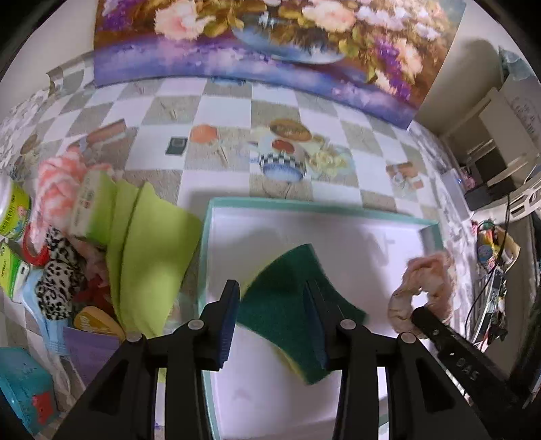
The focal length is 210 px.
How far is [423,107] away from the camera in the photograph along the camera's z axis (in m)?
0.35

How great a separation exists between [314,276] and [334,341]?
7.5 centimetres

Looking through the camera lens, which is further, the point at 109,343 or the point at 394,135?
the point at 394,135

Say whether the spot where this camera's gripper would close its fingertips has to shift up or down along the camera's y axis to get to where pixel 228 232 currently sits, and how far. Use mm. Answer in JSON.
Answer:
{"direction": "up", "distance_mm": 35}

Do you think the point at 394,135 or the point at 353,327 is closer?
the point at 353,327

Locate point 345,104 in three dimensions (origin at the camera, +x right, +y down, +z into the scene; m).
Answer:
(0.130, -0.221, 0.291)

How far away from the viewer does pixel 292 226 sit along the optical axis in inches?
7.52

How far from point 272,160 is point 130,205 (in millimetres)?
149

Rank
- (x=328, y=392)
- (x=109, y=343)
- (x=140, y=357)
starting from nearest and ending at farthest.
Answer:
(x=140, y=357)
(x=109, y=343)
(x=328, y=392)

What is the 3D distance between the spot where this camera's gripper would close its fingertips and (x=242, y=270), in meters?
0.04

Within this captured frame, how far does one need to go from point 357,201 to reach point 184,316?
216mm

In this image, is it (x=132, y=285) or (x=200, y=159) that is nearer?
(x=132, y=285)

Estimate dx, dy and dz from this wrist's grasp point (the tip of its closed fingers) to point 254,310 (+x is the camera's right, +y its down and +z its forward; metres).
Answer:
(-0.009, 0.016, -0.002)

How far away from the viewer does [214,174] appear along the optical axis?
192 mm

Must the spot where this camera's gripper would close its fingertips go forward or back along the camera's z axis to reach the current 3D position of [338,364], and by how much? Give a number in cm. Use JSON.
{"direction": "back", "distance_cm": 6.8}

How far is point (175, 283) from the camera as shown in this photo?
153 millimetres

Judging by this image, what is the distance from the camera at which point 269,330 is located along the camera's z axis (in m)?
0.12

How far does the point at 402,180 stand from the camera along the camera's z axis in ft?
0.88

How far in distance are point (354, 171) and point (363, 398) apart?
0.25 metres

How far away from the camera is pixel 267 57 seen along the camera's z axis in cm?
22.1

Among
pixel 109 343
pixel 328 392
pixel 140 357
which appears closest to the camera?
pixel 140 357

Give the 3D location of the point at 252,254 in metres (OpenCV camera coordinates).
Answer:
(-0.014, 0.019, 0.174)

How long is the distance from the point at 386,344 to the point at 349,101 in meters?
0.36

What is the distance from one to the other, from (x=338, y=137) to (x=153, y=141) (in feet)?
0.77

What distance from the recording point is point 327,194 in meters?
0.22

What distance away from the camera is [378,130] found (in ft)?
0.96

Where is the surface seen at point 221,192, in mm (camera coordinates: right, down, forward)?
(-45, -38, 188)
